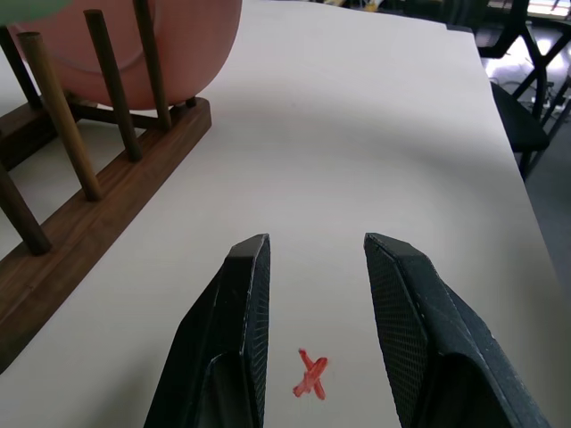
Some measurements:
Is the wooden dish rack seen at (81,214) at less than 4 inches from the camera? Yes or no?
No
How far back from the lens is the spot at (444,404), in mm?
Depth: 60 millimeters.
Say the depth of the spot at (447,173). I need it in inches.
Close to 9.7 inches.
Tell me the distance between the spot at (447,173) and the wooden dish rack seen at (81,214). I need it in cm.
22.8 centimeters or so.
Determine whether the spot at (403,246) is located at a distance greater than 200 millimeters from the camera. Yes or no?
No
